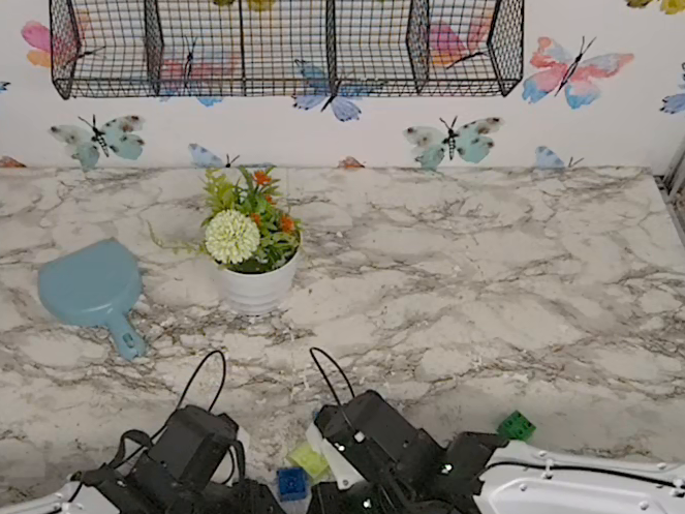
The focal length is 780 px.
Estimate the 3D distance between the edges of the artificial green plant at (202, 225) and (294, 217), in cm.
13.6
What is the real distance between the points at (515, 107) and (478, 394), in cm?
45.0
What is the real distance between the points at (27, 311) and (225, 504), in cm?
45.8
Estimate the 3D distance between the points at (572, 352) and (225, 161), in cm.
59.5
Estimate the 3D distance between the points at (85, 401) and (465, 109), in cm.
69.5
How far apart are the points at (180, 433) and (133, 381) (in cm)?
32.6
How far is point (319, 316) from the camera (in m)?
1.08
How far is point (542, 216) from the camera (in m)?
1.20
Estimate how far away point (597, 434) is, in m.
0.97
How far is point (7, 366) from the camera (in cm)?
102.8
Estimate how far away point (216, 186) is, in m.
1.00
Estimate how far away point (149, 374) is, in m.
1.02
